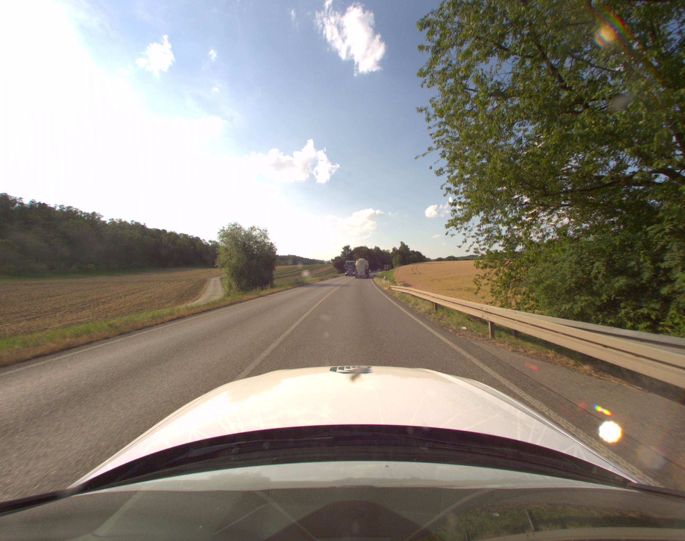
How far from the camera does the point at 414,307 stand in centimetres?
1084

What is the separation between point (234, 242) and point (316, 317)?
24051mm

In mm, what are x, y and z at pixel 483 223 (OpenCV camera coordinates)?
(6099, -2011, 11494)

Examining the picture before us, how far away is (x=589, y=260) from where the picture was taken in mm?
5799

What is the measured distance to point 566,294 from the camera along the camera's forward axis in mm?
6785

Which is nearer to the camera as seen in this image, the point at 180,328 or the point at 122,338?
the point at 122,338

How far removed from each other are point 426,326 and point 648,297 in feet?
15.3

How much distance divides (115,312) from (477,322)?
3111 cm

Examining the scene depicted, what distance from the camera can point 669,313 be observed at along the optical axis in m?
5.52

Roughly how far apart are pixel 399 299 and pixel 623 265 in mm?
9185

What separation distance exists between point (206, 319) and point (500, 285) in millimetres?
11214

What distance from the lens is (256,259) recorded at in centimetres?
3086

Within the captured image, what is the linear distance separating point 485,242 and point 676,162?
735 centimetres

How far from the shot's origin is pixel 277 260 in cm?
3378

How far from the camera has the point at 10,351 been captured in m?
4.77

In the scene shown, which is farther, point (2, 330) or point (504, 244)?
point (2, 330)

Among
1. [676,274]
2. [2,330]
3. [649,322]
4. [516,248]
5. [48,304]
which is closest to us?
[676,274]

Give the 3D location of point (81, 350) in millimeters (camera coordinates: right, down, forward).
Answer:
(-5334, 1605, 5132)

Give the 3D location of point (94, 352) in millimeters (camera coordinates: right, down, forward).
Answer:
(-4922, 1608, 4991)

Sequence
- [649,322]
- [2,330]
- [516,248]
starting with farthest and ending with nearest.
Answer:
[2,330], [516,248], [649,322]

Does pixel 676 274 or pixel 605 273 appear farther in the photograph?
pixel 605 273

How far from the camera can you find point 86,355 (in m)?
4.88

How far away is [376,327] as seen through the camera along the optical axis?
6884 mm
